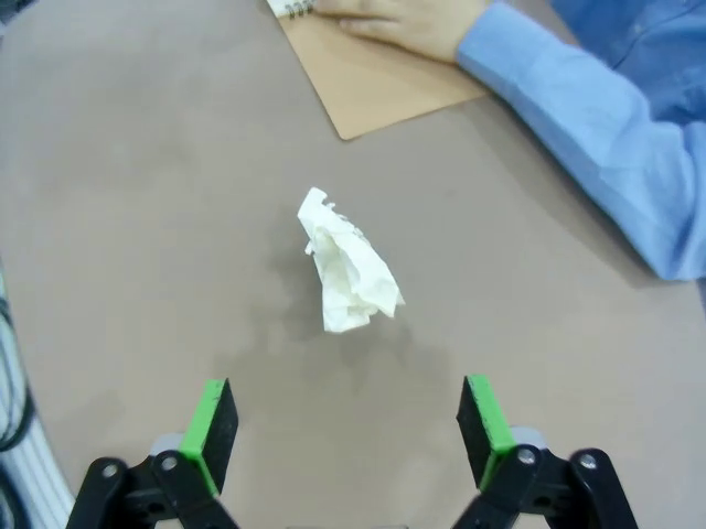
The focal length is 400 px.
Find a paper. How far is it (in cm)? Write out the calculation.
Location: (359, 285)
Opposite edges: (330, 204), (366, 323)
Size in the image = √((366 - 330)² + (323 - 204)²) = 124 px
Real size ≈ 8.1 cm
Distance = focal length × real size / size in the image = 400 × 8.1 / 124 = 26.1 cm
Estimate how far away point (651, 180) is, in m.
0.240
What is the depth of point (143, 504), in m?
0.084
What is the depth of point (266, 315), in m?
0.264
